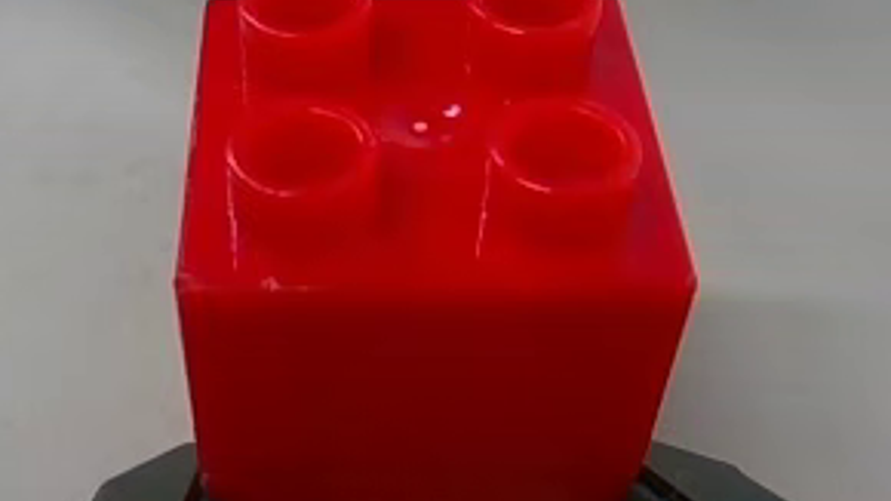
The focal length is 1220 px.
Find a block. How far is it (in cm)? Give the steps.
Position in the image: (440, 281)
Opposite edges: (176, 287), (692, 287)
Apparent size = 692 - 176 = 516 px
Actual size ≈ 3.0 cm
Distance from the camera = focal length · actual size / apparent size = 1220 · 3.0 / 516 = 7.1 cm
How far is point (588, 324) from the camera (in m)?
0.07
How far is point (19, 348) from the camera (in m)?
0.12
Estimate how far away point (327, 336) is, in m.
0.07
